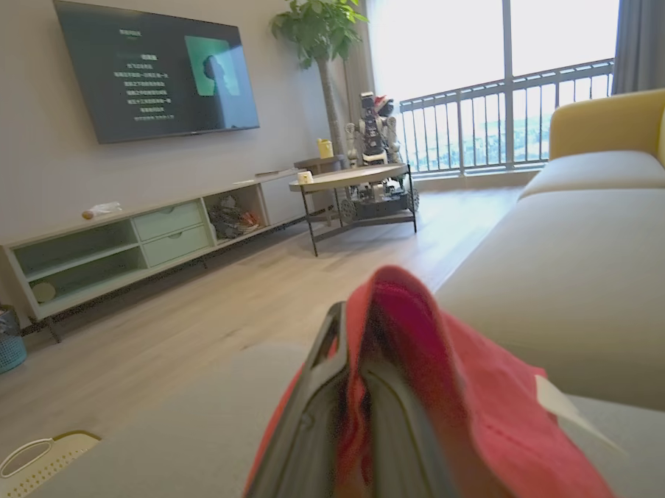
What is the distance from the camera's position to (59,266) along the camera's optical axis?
178.0 cm

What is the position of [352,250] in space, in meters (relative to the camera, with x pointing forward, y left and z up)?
(2.390, -0.131, -0.012)

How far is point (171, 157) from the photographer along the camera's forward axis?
2606 mm

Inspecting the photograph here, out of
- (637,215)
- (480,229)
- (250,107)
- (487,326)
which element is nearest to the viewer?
(487,326)

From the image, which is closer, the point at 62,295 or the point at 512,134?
the point at 62,295

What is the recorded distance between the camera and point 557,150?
98.24 inches

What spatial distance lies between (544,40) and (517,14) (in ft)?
1.169

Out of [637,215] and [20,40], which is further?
[20,40]

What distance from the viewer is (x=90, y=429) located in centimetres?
108.3

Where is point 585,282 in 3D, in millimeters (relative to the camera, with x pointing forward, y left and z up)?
(626, -455, -59)

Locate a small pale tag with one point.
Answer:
(558,405)

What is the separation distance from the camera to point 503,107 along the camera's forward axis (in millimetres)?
3615

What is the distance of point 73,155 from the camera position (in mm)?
2138

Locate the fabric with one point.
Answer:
(467, 397)

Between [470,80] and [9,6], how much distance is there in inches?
140.53

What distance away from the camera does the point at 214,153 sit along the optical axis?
112.99 inches

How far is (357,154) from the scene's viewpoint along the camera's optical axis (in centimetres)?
315.2

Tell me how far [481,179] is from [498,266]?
3311mm

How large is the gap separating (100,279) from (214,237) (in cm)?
69.7
